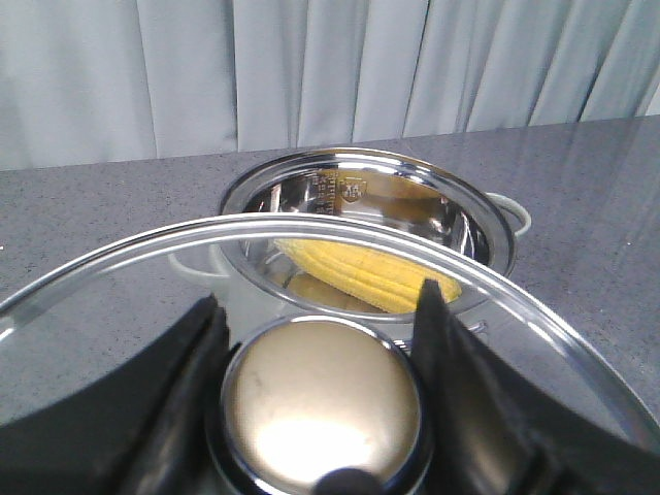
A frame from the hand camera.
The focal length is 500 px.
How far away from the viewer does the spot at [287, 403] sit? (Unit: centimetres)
Roughly 9.3 cm.
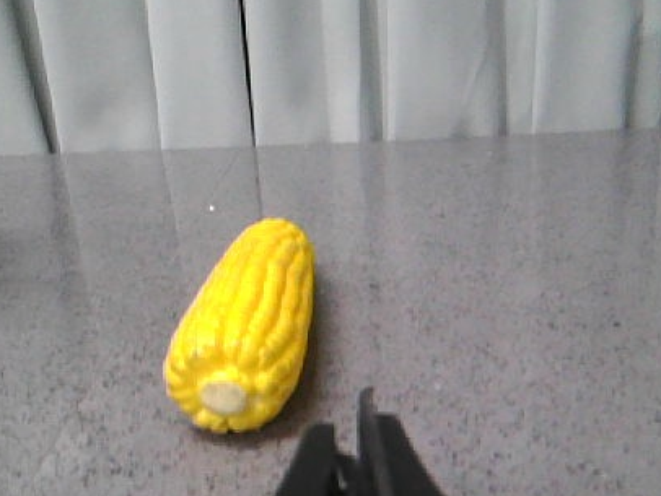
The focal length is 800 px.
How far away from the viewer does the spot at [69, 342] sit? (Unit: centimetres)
Roughly 39.2 cm.
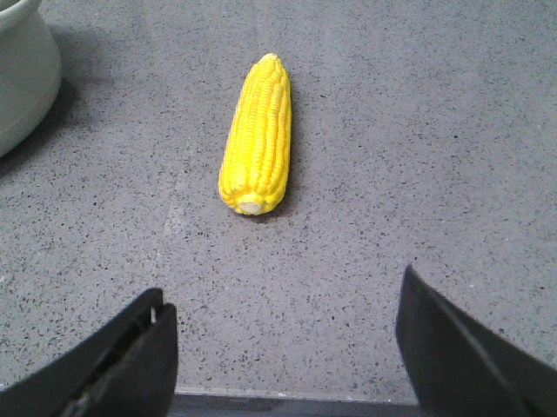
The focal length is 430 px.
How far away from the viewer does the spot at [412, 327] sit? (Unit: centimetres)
Roughly 10.4 cm.
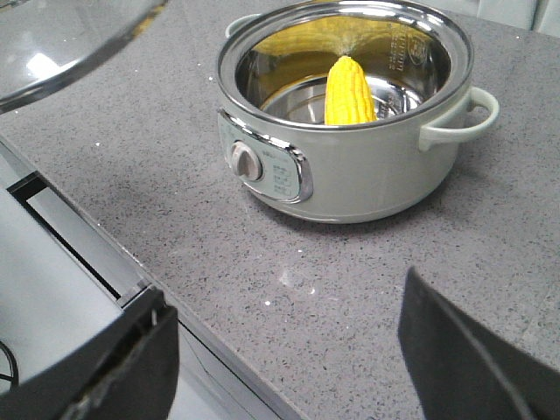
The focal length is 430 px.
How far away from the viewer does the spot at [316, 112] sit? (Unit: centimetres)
Roughly 49.8 cm.
